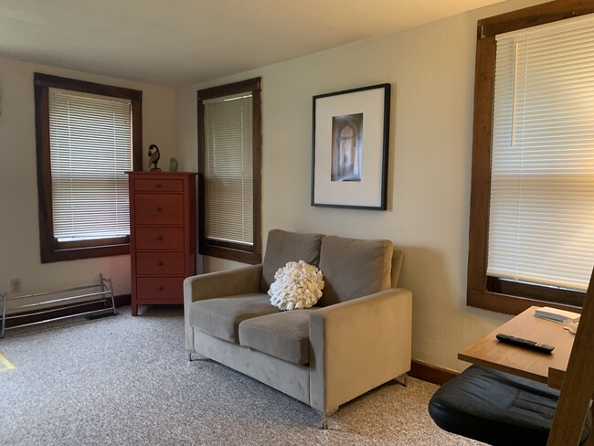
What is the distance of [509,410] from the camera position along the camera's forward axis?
1426 mm

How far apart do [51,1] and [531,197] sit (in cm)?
283

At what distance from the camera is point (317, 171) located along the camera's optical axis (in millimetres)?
3354

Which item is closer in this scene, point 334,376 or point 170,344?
point 334,376

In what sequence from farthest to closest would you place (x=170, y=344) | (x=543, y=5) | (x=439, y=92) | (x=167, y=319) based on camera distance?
(x=167, y=319) → (x=170, y=344) → (x=439, y=92) → (x=543, y=5)

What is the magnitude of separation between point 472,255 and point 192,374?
1.92 m

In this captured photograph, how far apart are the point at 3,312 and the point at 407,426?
3242 millimetres

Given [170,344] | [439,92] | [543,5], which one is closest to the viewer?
[543,5]

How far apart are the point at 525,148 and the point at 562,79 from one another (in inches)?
14.6

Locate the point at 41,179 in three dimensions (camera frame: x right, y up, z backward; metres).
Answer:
(-2.27, 0.39, -3.90)

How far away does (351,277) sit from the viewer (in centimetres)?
277

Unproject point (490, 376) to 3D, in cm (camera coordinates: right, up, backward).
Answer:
(75, -59, -170)

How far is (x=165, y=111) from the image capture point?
4.68m

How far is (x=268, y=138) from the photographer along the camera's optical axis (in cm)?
379

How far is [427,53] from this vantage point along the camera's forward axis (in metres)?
2.74

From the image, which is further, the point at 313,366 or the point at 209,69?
the point at 209,69

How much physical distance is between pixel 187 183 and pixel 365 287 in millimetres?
2218

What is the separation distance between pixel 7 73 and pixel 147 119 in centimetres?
125

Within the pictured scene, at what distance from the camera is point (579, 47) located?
2.13 metres

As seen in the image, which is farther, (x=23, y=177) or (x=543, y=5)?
(x=23, y=177)

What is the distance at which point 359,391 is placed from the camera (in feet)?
7.91

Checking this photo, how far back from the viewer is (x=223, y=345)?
2.79m

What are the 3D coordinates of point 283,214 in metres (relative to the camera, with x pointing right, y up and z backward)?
(-0.11, 0.07, -3.71)
